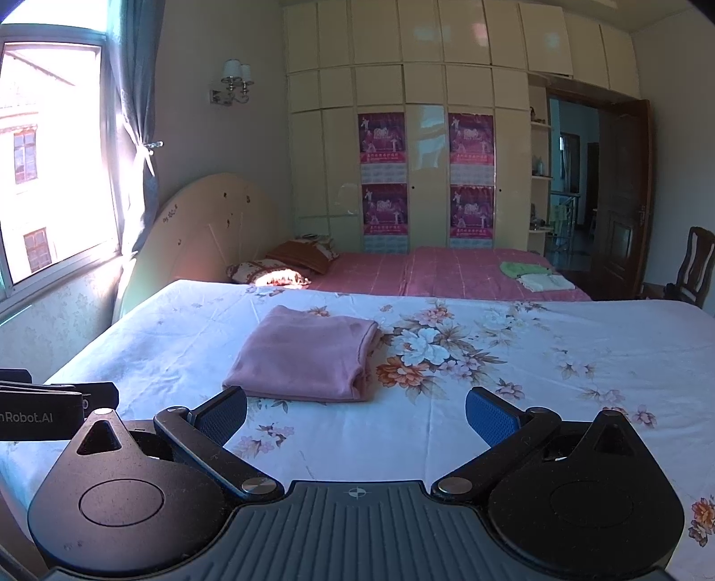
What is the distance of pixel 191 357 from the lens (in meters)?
0.653

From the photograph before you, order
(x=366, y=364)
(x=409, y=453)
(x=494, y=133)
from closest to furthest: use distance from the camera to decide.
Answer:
1. (x=409, y=453)
2. (x=366, y=364)
3. (x=494, y=133)

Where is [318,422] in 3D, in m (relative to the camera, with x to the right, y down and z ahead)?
(-0.059, 0.171, 0.484)

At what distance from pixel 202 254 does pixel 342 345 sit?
1.227 metres

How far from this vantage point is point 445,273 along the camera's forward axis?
5.846 feet

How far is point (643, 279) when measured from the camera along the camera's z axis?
2315 mm

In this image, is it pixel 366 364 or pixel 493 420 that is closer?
pixel 493 420

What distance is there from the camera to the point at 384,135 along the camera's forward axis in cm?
250.0

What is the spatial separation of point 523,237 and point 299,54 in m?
2.561

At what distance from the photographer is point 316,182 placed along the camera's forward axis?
9.025ft

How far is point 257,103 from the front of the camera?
1991 mm

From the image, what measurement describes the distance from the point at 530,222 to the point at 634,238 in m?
1.139

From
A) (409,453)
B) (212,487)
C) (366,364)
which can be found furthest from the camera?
(366,364)

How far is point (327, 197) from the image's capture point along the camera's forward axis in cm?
279.5

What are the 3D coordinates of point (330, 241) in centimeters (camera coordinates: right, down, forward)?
(-22.7, -57.9, 279.8)

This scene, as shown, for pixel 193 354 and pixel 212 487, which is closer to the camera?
pixel 212 487

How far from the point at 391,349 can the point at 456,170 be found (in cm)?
236.8

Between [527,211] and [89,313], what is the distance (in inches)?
122.14

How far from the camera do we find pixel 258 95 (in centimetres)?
200.3

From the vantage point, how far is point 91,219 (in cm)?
95.6

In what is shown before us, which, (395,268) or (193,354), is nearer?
(193,354)

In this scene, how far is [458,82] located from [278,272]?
2.145 metres

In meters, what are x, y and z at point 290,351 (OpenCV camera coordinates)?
(-0.124, 0.077, 0.602)
